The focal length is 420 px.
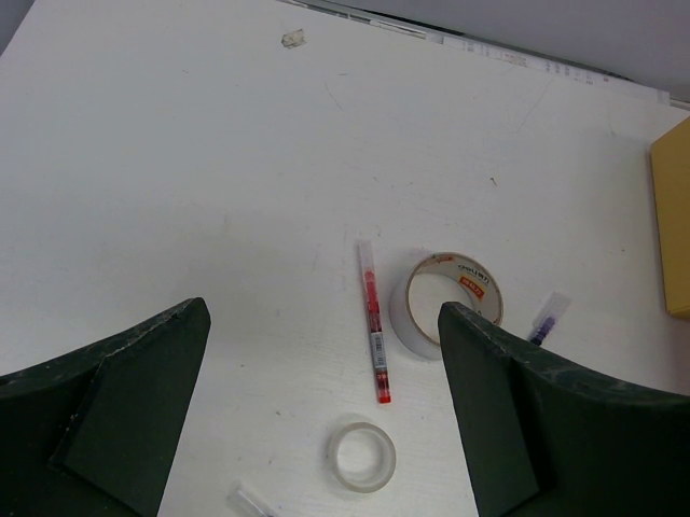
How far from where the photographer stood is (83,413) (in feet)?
0.26

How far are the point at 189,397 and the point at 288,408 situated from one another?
0.22 metres

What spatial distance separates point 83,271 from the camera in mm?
352

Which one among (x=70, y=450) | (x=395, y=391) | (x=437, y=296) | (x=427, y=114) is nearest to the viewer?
(x=70, y=450)

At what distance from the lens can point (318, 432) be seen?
1.099 ft

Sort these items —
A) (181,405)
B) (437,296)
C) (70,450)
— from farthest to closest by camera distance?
(437,296) > (181,405) > (70,450)

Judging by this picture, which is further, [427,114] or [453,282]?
[427,114]

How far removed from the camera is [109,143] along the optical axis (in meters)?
0.40

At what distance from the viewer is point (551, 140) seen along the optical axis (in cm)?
46.7

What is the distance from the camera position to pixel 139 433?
100 mm

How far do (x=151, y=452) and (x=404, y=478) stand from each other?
275 mm

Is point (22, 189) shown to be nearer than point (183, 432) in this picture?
No

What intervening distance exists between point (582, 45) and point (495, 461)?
585 mm

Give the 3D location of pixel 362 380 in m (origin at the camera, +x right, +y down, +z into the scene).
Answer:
(0.022, 0.099, 0.353)

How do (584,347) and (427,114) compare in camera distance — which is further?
(427,114)

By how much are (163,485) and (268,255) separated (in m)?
0.27

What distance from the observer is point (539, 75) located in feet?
1.63

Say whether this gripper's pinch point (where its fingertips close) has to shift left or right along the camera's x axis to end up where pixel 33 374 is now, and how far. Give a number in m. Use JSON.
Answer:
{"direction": "left", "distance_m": 0.053}

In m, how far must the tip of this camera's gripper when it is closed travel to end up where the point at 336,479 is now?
0.23

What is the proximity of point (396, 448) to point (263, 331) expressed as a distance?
0.472 ft

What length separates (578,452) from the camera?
64 millimetres

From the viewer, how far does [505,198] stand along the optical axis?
1.420 ft

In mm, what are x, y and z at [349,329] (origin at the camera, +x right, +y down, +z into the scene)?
(11, 57, 366)

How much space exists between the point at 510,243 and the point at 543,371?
359 mm

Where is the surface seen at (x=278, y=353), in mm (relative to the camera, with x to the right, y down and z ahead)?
(-48, 76, 351)

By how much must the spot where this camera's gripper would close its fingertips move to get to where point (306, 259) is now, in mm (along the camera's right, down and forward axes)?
(-22, -20, 233)

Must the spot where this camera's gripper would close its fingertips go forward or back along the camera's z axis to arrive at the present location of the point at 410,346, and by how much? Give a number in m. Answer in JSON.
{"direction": "forward", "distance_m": 0.210}
